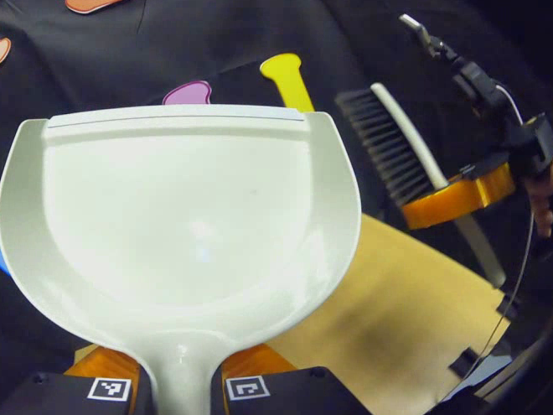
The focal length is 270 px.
how far away is the point at 306,190 from the camera in this shot
Measure in cm. Leave out the unit.
16.2
What's the depth of the point at 271,268 in this frame, in cm? Leave out the unit.
14.1
For the log: distance between the point at 229,110 and the point at 281,225, in cm? Leave out the unit.
8.0
how far is the point at 117,148 from the point at 306,190 in real life
Measure in cm. Leave out the unit.
11.3
I need the actual distance from the point at 271,268 to the point at 64,394, not the on-screen one. Measure in cm. Leave out the unit.
11.6
Checking: how far is the point at 82,224 from my camera right now, in cm? Leave out the unit.
11.3
